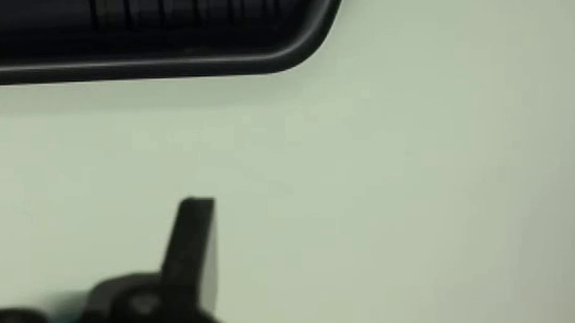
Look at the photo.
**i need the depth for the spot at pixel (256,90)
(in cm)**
About 40.7 centimeters.

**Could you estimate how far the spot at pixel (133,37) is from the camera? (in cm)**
About 38.9 centimeters.

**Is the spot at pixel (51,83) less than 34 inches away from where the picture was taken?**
Yes.

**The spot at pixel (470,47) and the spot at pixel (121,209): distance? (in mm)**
About 211 millimeters.

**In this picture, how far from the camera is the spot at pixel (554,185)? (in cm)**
About 41.8 centimeters.

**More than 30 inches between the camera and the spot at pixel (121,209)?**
No.

